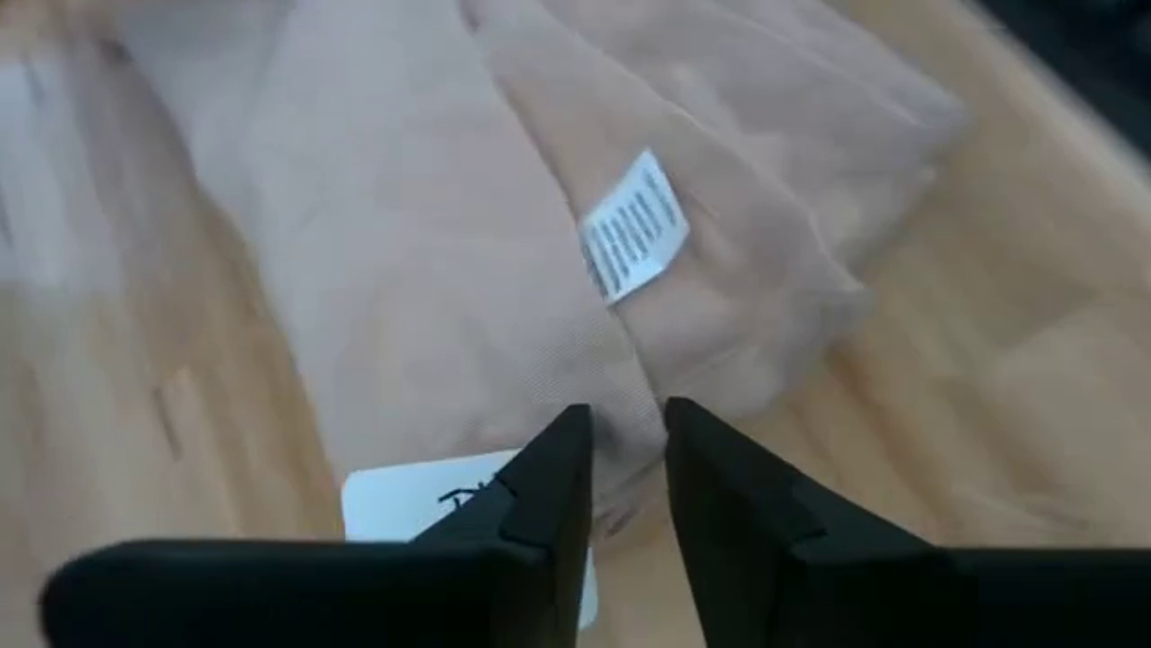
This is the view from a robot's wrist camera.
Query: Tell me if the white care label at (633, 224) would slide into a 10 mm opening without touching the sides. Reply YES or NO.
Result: NO
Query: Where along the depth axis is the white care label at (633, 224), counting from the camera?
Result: The camera is 126 mm from the white care label at (633, 224).
